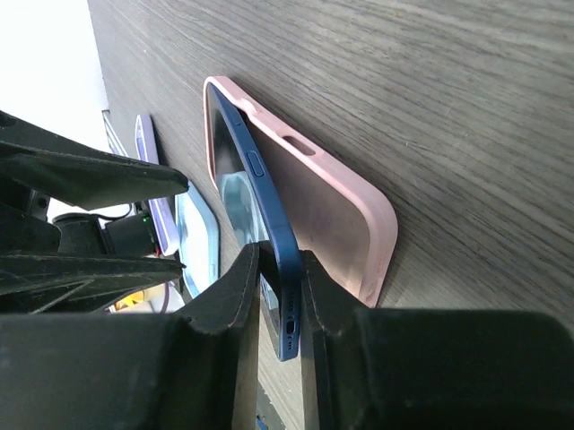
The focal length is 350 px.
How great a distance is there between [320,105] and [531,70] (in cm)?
7.8

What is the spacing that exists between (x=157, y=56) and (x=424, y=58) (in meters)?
0.267

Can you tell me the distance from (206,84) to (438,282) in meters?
0.159

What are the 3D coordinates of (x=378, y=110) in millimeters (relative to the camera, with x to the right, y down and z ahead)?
(31, -36, 120)

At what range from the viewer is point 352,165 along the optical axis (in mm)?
138

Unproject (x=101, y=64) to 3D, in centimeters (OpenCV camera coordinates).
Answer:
(-28.9, -23.2, 53.9)

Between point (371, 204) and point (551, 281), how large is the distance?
0.052 meters

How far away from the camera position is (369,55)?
0.116m

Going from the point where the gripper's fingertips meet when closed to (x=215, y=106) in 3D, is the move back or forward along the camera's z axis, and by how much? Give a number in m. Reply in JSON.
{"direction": "forward", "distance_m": 0.036}

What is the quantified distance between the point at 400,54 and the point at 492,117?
3.5cm

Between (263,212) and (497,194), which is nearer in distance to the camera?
(497,194)

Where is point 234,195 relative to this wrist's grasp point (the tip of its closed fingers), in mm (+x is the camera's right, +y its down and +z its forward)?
(-27, -28, 46)

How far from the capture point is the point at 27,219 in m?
0.179

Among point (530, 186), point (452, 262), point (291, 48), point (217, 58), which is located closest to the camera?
point (530, 186)

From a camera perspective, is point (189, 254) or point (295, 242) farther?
point (189, 254)

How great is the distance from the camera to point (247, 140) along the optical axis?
0.149m

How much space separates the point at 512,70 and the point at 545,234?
0.135ft

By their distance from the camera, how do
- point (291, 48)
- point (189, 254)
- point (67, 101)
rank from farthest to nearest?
point (67, 101)
point (189, 254)
point (291, 48)

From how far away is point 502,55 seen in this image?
8.4 cm

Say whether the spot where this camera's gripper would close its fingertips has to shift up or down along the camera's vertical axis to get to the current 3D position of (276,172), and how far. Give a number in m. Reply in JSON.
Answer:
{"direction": "up", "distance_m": 0.037}

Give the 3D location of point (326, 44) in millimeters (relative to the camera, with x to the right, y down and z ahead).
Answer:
(14, -64, 131)

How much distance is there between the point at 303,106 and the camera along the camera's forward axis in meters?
0.153

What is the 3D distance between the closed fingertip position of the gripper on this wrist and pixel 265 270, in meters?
0.018

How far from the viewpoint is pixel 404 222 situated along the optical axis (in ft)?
0.407

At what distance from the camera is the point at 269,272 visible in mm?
127

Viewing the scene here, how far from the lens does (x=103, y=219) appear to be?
1.595ft

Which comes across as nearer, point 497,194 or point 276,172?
point 497,194
